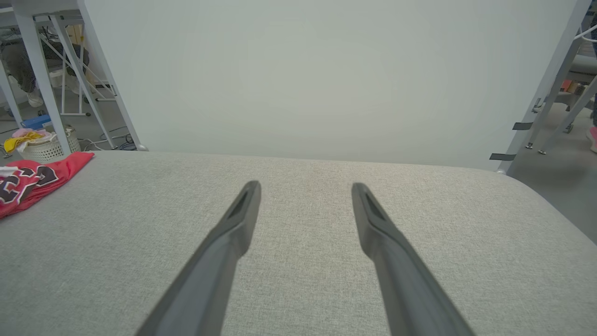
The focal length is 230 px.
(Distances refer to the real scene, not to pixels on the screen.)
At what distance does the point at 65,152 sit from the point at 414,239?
1.53 meters

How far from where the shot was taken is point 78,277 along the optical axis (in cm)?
25.1

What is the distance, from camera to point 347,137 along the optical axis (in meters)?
0.68

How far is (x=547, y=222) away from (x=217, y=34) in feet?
2.47

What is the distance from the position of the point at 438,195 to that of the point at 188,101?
27.59 inches

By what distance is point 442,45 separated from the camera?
511mm

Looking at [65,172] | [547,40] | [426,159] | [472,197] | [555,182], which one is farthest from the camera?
[555,182]

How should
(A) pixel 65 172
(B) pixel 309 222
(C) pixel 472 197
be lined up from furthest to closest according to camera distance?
1. (A) pixel 65 172
2. (C) pixel 472 197
3. (B) pixel 309 222

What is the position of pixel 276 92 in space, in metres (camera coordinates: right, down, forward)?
(-0.060, -0.208, 0.638)

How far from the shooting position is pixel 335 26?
0.53 m

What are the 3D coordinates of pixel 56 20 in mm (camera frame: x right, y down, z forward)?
(-1176, -717, 1034)

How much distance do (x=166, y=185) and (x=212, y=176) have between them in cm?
7.8

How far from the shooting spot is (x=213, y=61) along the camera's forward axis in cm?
62.0

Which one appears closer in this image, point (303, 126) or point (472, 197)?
point (472, 197)

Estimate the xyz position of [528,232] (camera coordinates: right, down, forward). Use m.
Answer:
(0.313, 0.089, 0.299)

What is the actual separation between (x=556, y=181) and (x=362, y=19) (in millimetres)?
1291

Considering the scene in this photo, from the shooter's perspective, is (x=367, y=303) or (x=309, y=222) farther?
(x=309, y=222)

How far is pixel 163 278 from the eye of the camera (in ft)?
0.81

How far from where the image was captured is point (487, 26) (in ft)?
1.56

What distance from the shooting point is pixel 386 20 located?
504 millimetres

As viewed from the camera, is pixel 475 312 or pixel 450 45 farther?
pixel 450 45

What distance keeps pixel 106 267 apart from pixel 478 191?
1.795 ft

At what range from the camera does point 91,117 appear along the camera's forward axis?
6.412 ft
